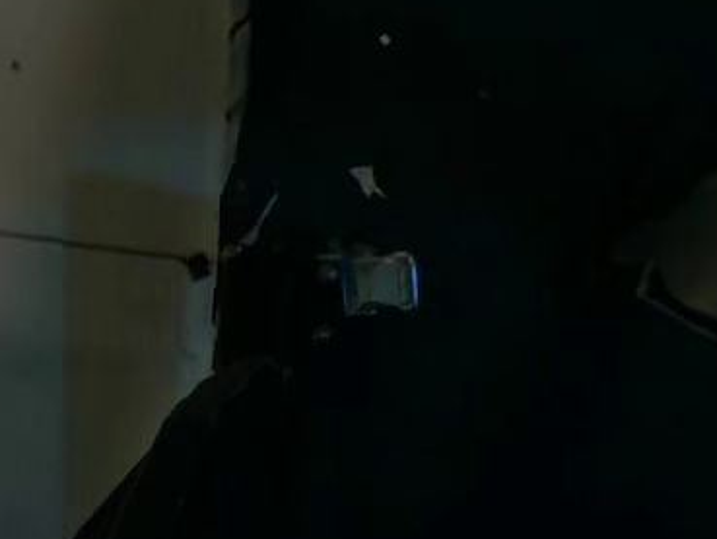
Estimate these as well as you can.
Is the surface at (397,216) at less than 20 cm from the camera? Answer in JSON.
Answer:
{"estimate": false}
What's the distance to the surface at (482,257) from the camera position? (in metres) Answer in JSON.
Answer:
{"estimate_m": 0.508}
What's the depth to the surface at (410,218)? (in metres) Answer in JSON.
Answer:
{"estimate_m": 0.510}
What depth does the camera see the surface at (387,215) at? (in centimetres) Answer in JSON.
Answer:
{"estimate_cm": 51.2}
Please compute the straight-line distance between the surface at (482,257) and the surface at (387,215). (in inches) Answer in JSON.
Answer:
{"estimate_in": 2.7}
